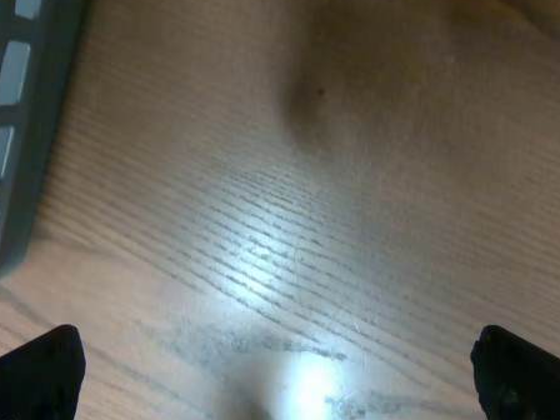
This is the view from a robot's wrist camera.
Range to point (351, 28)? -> 0.187 m
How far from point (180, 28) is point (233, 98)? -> 0.042 m
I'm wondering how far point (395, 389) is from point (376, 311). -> 0.048 m
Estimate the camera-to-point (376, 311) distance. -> 0.217 m
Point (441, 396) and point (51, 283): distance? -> 0.235 m
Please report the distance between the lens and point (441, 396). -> 0.223 m
